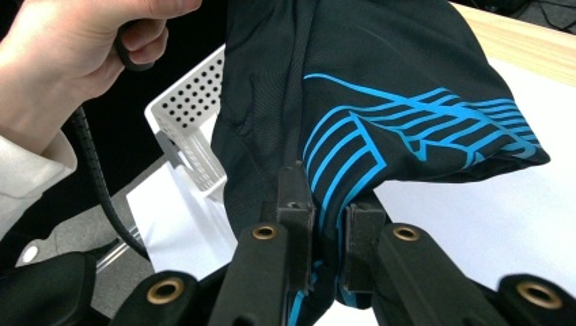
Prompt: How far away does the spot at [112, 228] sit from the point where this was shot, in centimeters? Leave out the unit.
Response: 135.2

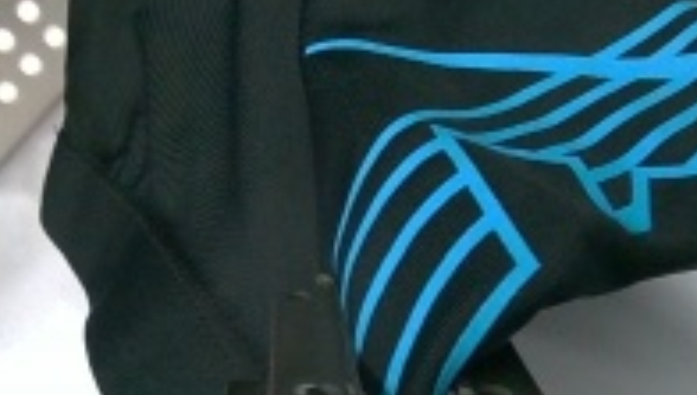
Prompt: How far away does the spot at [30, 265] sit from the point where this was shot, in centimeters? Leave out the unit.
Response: 29.3

